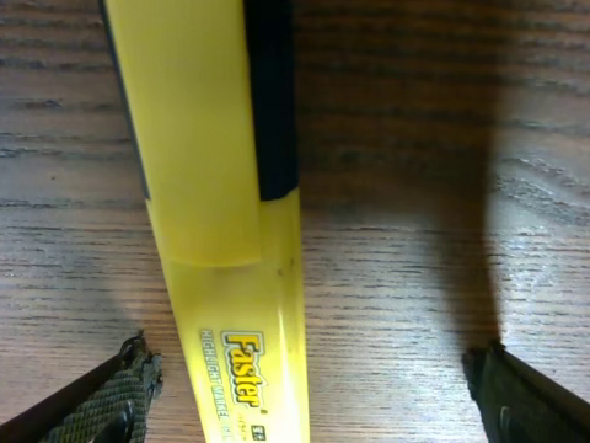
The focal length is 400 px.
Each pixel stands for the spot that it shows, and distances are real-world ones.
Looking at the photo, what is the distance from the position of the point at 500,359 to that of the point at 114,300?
0.279 feet

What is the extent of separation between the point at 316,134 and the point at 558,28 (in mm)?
40

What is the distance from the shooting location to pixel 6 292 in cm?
9.2

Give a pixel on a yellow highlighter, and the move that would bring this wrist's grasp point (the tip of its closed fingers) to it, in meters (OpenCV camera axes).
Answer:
(221, 185), offset (-0.015, -0.040, -0.039)

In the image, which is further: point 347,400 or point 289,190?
point 347,400

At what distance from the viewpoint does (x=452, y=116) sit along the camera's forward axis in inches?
2.58

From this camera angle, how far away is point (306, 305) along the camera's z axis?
88mm

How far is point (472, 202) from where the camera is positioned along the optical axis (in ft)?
0.24

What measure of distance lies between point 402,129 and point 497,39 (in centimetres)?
1.9

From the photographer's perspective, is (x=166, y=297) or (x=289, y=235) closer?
(x=289, y=235)

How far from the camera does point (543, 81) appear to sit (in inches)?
2.43

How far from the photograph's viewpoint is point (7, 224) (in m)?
0.08

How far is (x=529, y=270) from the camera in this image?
0.08m

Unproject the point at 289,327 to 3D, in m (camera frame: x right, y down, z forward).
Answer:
(-0.001, 0.020, 0.074)

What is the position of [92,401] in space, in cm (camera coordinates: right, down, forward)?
(-3.6, 3.2, 7.2)

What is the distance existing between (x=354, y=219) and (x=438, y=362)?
45 millimetres

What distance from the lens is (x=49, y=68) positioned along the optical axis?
0.07 meters
